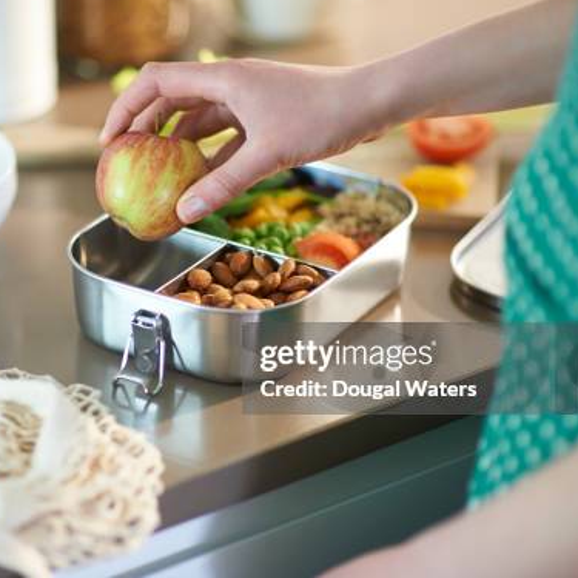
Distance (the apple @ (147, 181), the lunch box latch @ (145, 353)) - 0.11 m
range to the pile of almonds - 1.34 m
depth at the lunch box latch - 1.32 m
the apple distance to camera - 1.34 m
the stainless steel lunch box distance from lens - 1.30 m
